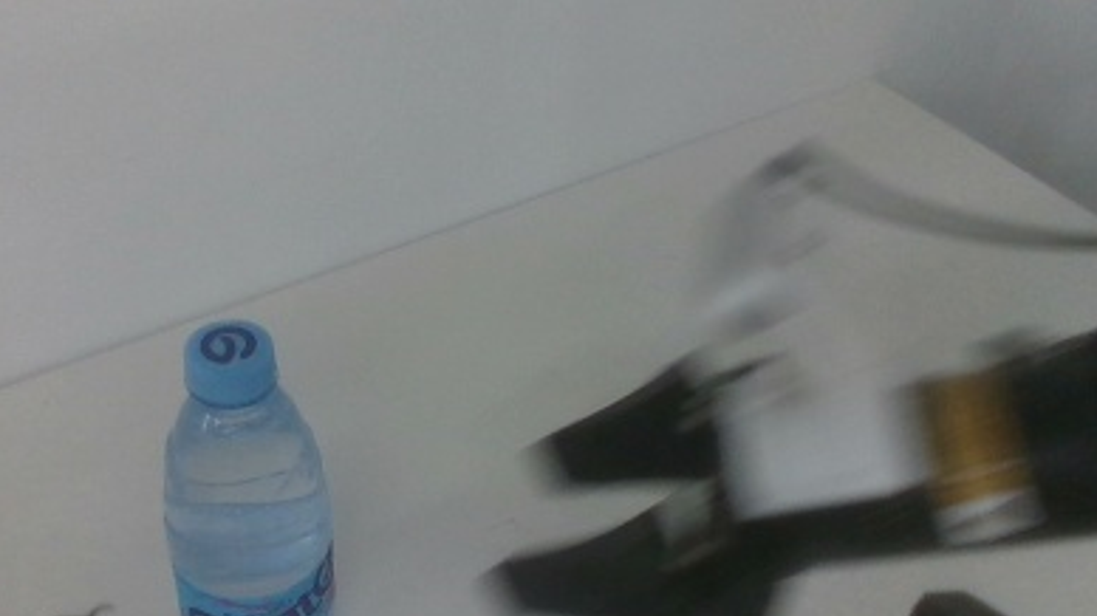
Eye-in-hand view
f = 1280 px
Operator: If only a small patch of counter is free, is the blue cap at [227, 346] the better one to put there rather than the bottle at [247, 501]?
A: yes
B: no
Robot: A
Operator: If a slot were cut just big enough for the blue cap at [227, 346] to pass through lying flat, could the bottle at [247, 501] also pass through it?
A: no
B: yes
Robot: A
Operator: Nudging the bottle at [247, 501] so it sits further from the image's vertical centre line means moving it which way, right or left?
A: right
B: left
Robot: B
